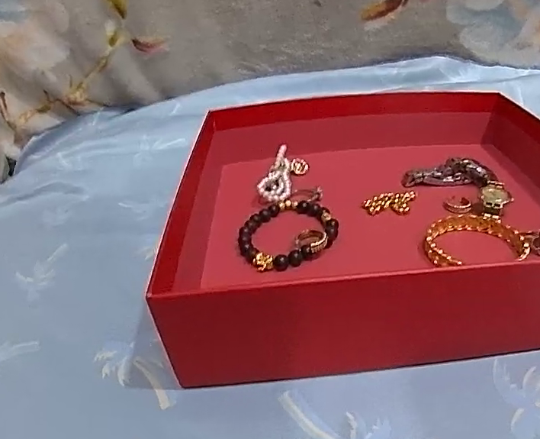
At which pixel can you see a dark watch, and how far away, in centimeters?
[456, 172], 31.1 centimeters

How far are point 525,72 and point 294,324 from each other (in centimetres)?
46.9

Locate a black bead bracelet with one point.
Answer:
(288, 237)

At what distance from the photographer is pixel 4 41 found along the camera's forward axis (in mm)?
491

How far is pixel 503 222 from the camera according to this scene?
0.266m

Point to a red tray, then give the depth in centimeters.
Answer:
(410, 321), 16.5 centimeters

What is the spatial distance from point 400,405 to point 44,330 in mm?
187

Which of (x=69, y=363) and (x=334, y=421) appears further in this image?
(x=69, y=363)

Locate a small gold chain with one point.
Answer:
(387, 203)

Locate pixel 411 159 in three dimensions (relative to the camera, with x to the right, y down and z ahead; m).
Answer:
(0.108, -0.049, 0.354)

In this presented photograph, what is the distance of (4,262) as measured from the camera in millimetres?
306

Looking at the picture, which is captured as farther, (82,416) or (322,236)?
(322,236)

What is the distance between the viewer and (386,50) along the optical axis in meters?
0.492

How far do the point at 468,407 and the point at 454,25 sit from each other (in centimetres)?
43.8

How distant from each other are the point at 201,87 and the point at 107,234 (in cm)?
27.3

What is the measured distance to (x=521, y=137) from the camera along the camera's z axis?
32.3 centimetres

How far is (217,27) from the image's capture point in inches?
19.20

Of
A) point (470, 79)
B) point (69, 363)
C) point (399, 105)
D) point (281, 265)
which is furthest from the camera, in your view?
point (470, 79)

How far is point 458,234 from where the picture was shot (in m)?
0.260

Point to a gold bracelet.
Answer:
(479, 237)

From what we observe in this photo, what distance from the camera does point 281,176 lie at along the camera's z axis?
0.329 m

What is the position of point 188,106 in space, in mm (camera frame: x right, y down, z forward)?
(-88, -125, 496)
